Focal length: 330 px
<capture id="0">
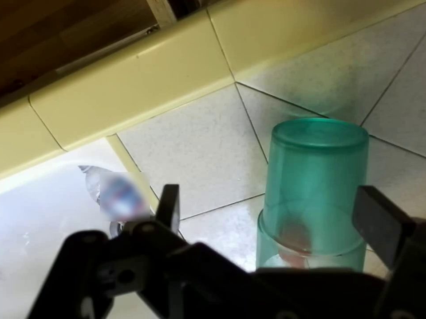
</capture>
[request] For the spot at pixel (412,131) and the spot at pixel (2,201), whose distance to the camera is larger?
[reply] the spot at pixel (2,201)
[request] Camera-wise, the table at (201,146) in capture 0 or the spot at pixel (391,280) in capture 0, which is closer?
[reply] the spot at pixel (391,280) in capture 0
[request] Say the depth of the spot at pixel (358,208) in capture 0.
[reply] 0.157m
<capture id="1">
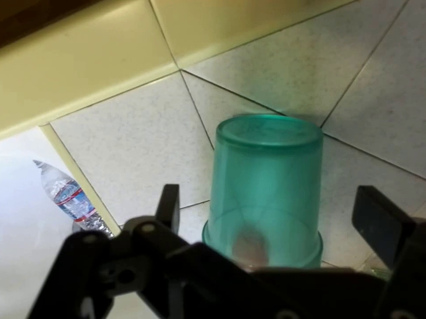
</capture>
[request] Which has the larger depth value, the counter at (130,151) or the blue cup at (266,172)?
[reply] the counter
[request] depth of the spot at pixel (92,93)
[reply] 0.223m
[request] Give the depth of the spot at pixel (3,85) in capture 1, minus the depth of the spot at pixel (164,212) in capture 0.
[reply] 0.095m
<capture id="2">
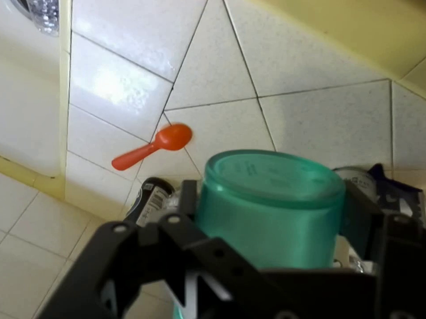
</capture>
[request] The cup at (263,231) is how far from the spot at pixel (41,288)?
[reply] 0.490m
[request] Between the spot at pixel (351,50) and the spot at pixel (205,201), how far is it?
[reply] 0.175m
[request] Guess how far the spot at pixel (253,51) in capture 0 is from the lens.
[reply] 0.234m
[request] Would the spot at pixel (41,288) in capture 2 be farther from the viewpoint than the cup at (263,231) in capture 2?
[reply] yep
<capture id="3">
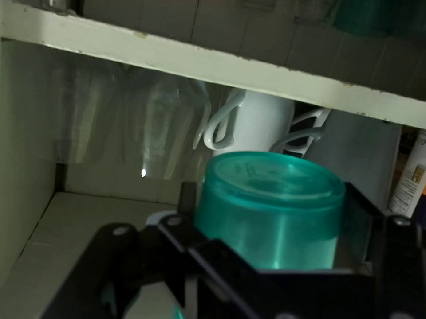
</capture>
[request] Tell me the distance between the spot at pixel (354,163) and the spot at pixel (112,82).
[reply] 0.242m
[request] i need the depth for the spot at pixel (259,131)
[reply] 0.355m
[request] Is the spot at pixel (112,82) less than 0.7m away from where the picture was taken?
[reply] yep
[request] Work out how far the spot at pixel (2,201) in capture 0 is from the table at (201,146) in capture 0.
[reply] 0.406m
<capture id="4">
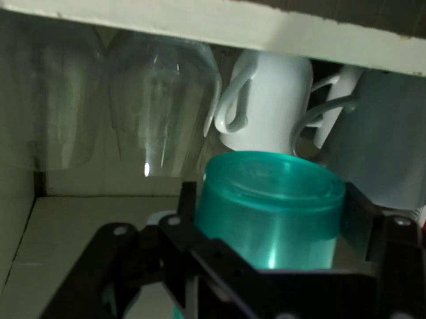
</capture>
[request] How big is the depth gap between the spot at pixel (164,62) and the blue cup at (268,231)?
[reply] 0.114m
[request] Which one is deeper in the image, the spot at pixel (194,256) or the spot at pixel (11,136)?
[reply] the spot at pixel (11,136)
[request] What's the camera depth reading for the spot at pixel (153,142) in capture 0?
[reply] 0.278m
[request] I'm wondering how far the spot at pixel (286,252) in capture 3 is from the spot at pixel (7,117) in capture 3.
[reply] 0.247m
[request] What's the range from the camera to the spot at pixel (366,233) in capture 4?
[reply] 0.132m
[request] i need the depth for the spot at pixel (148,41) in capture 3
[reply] 0.210m
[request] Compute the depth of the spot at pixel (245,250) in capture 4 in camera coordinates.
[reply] 0.140m
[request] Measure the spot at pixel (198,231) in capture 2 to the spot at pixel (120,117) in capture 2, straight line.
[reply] 0.292m
